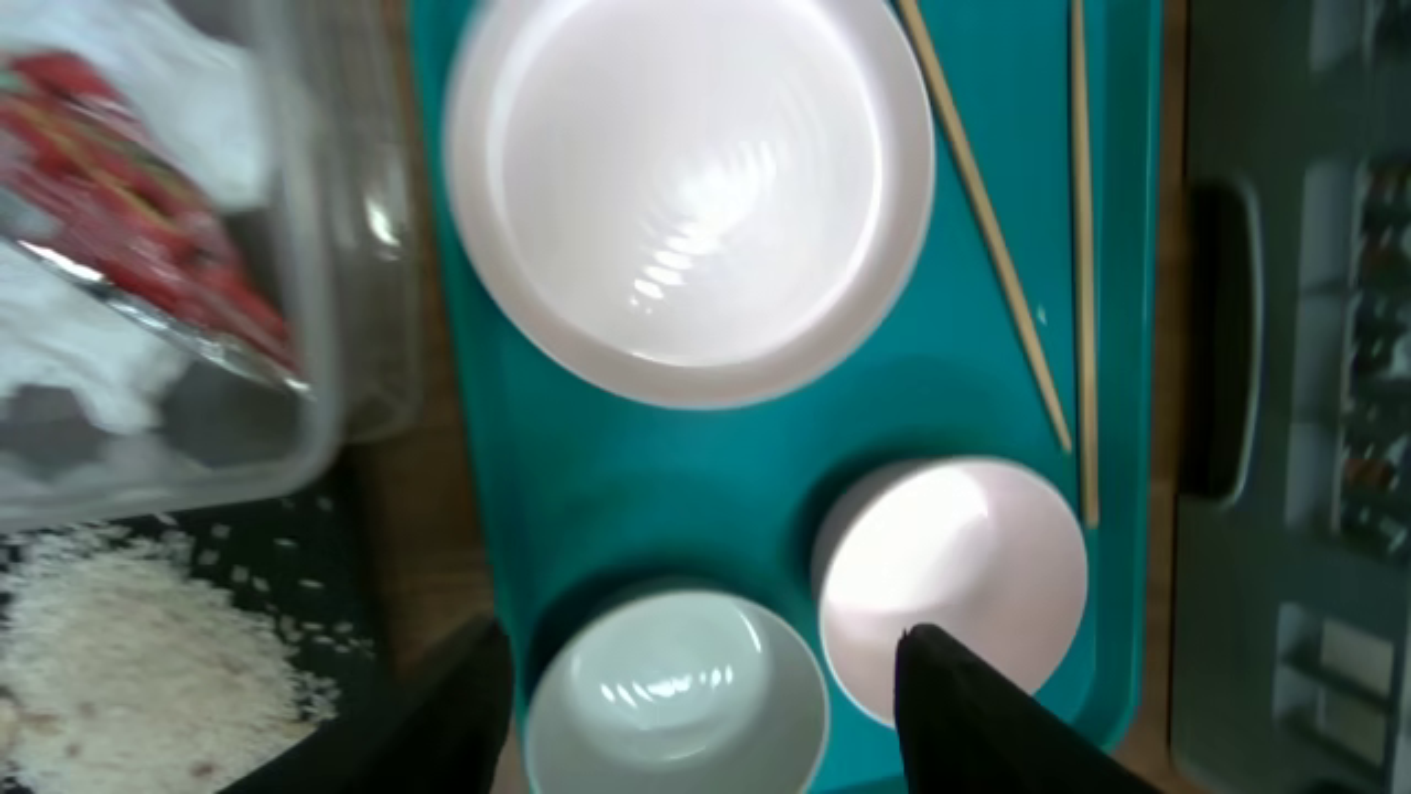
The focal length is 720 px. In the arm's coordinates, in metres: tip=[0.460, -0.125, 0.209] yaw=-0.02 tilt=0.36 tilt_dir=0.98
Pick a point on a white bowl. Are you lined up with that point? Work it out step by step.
White bowl: pixel (949, 550)
Spot straight below the gripper: (605, 401)
Error right in the picture ≈ 0.161 m
Error up in the picture ≈ -0.074 m
Picture right, in the arm's axes = (cos(yaw), sin(yaw)) = (cos(-0.02), sin(-0.02)) = (1.000, -0.020)
Picture up, in the arm's axes = (-sin(yaw), cos(yaw)) = (0.020, 1.000)
Move = error right × picture right + error up × picture up = 0.161 × (1.000, -0.020) + (-0.074) × (0.020, 1.000) = (0.160, -0.077) m
Target = tip + move = (0.460, -0.125) + (0.160, -0.077) = (0.620, -0.202) m
Distance to move = √(0.160² + (-0.077)²) = 0.178 m
Lined up (within 0.02 m)? 0.178 ≥ 0.02, so no
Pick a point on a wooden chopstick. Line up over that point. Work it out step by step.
Wooden chopstick: pixel (1017, 287)
Spot straight below the gripper: (605, 401)
Error right in the picture ≈ 0.183 m
Error up in the picture ≈ 0.049 m
Picture right, in the arm's axes = (cos(yaw), sin(yaw)) = (cos(-0.02), sin(-0.02)) = (1.000, -0.020)
Picture up, in the arm's axes = (-sin(yaw), cos(yaw)) = (0.020, 1.000)
Move = error right × picture right + error up × picture up = 0.183 × (1.000, -0.020) + 0.049 × (0.020, 1.000) = (0.184, 0.045) m
Target = tip + move = (0.460, -0.125) + (0.184, 0.045) = (0.644, -0.080) m
Distance to move = √(0.184² + 0.045²) = 0.189 m
Lined up to begin with (within 0.02 m)? 0.189 ≥ 0.02, so no
